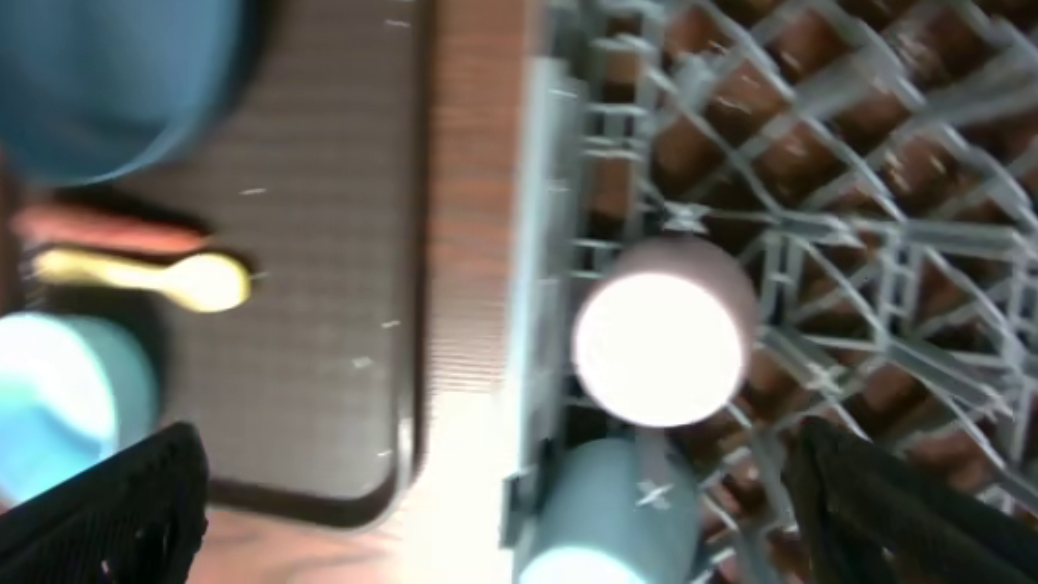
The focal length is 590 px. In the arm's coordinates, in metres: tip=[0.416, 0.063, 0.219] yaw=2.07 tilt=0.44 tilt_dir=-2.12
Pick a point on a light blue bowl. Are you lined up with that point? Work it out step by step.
Light blue bowl: pixel (51, 383)
Where the gripper would land: (583, 302)
Gap right in the picture ≈ -0.359 m
Gap up in the picture ≈ -0.070 m
Picture right, in the arm's axes = (cos(yaw), sin(yaw)) = (cos(2.07), sin(2.07)) = (-0.479, 0.878)
Picture up, in the arm's axes = (-sin(yaw), cos(yaw)) = (-0.878, -0.479)
Move = gap right × picture right + gap up × picture up = -0.359 × (-0.479, 0.878) + (-0.070) × (-0.878, -0.479) = (0.233, -0.282) m
New position = tip + move = (0.416, 0.063) + (0.233, -0.282) = (0.649, -0.219) m
Length of the move = √(0.233² + (-0.282)²) = 0.366 m
Lined up (within 0.02 m)? 0.366 ≥ 0.02, so no
